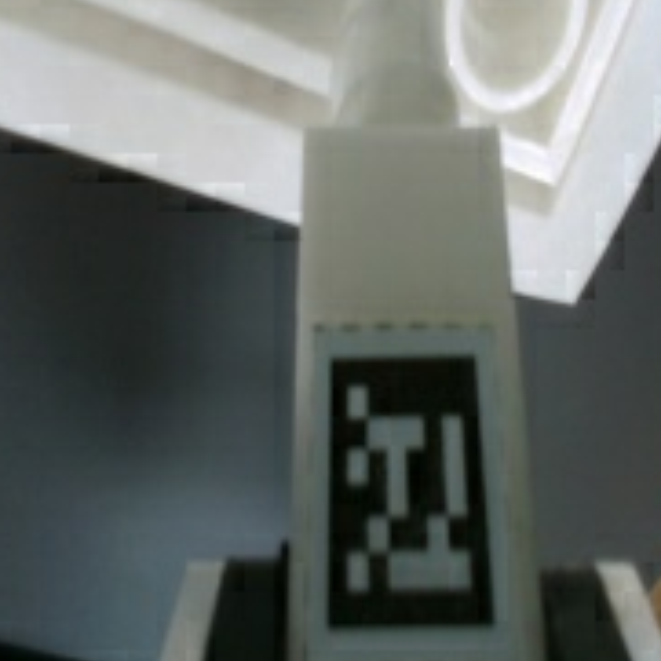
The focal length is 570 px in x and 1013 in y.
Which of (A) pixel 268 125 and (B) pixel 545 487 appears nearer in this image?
(A) pixel 268 125

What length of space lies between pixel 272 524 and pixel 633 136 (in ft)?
0.688

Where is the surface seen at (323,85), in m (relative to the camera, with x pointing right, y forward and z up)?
(-0.002, 0.143, 0.034)

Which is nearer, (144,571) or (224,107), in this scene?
(224,107)

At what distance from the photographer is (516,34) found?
0.483 ft

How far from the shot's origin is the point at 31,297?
228 millimetres

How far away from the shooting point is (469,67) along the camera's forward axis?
0.140 meters

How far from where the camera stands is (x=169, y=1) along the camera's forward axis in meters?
0.134

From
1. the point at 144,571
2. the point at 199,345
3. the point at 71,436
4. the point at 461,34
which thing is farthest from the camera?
the point at 144,571

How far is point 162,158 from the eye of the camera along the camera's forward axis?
157 millimetres

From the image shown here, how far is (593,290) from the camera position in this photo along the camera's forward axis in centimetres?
21.3

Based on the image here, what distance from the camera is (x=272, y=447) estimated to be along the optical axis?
270 mm

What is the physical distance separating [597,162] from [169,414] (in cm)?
18.6

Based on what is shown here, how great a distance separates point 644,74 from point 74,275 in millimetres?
193

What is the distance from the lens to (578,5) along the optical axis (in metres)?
0.130

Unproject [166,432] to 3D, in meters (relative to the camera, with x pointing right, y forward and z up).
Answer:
(-0.074, 0.267, -0.026)

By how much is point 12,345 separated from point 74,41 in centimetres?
12.2

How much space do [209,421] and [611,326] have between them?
0.171 m

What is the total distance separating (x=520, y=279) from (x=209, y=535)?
0.641 ft

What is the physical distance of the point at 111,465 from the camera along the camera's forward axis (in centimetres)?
28.1

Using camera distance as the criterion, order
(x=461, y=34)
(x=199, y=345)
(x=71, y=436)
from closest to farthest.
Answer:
1. (x=461, y=34)
2. (x=199, y=345)
3. (x=71, y=436)

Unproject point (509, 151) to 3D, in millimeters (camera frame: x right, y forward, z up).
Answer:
(49, 153, 27)

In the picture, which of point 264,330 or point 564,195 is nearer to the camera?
point 564,195
